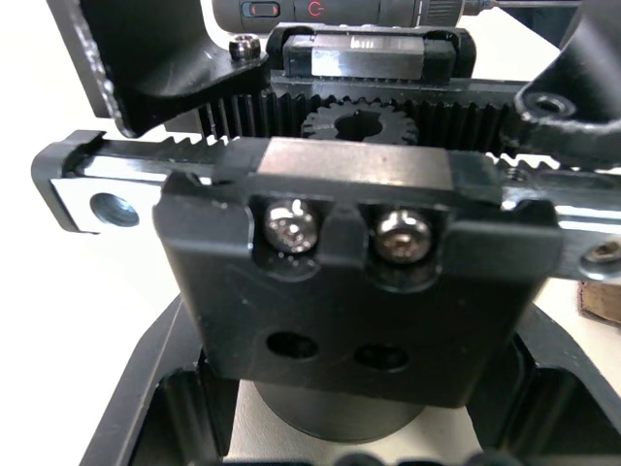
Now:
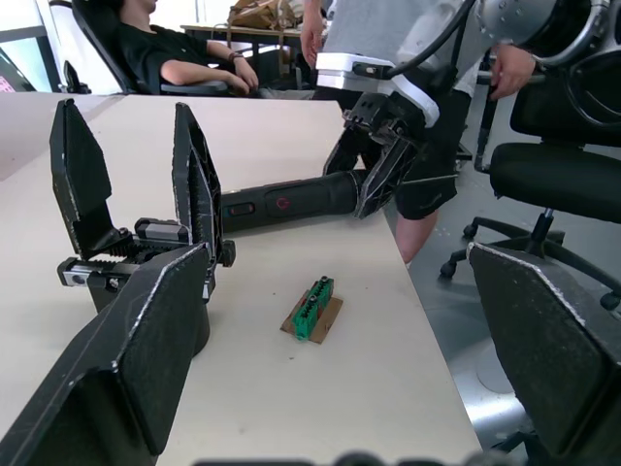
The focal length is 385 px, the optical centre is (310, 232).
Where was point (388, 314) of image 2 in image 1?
out of view
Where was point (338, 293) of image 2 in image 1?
out of view
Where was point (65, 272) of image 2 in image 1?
[61, 180]
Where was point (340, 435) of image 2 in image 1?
out of view
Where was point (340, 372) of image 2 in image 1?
out of view
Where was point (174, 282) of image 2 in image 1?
on the gripper
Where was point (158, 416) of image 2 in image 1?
on the gripper
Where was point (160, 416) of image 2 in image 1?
on the gripper
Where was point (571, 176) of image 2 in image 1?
out of view
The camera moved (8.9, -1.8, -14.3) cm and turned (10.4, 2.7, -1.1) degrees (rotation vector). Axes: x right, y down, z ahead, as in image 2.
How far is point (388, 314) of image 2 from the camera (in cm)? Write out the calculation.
Same point in image 1: out of view, so can't triangulate
Depth by eye ≈ 25.6 cm
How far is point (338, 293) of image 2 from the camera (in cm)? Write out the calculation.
Same point in image 1: out of view, so can't triangulate
Depth by eye ≈ 27.2 cm
